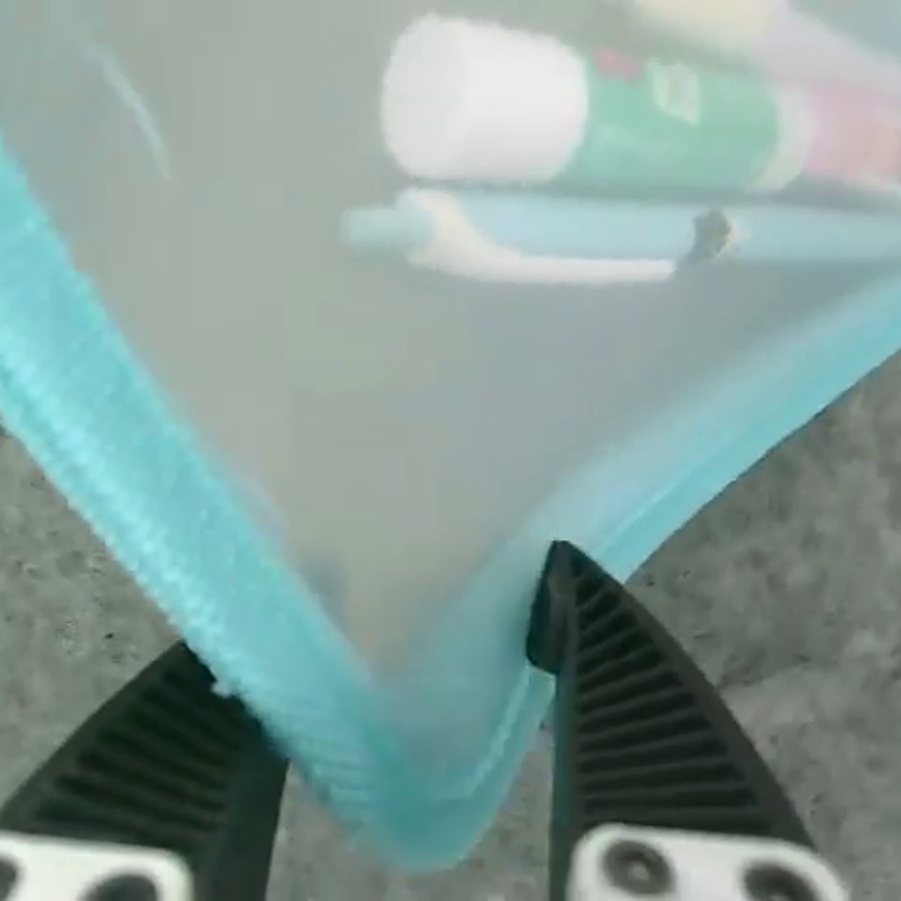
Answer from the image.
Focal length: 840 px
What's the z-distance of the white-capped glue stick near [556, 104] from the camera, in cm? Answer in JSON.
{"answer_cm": 16.2}
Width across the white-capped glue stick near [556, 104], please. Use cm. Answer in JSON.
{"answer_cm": 2.4}
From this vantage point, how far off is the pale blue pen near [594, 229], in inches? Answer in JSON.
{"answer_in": 6.6}
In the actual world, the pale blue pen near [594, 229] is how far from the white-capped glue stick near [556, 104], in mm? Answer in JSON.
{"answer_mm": 25}
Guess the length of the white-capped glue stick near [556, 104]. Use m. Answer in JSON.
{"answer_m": 0.080}
